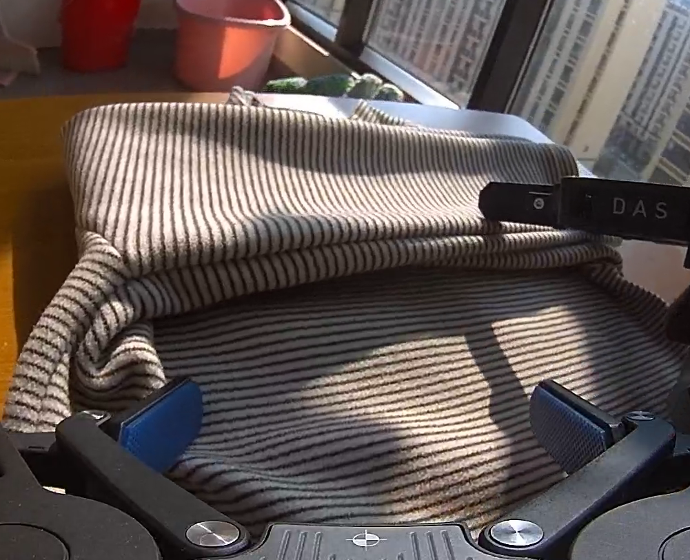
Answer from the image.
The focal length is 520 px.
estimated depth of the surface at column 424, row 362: 6.7 inches
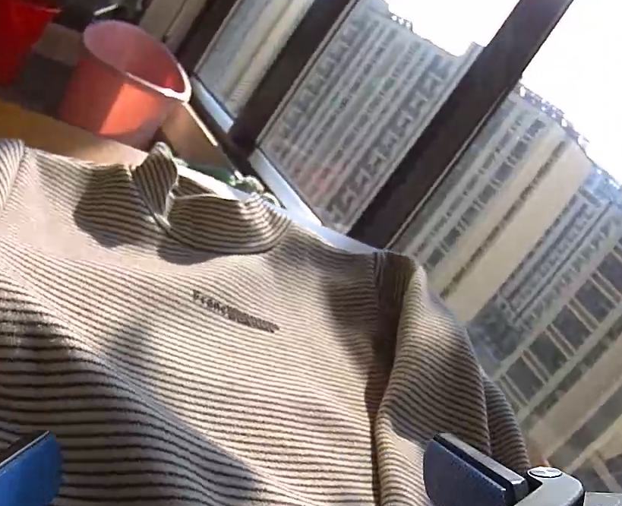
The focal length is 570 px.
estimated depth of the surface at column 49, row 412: 6.2 inches
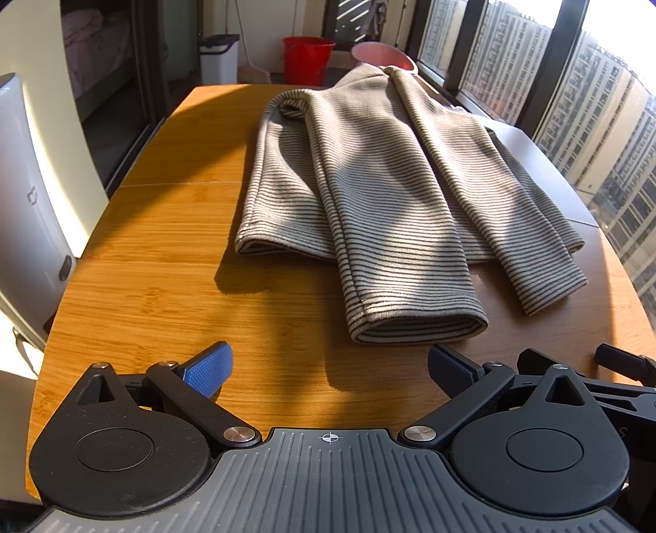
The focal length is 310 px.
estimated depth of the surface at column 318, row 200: 10.1 inches
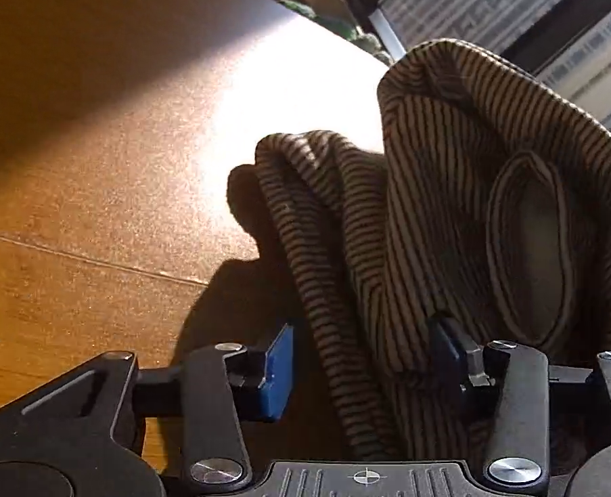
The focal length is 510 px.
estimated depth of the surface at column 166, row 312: 6.6 inches
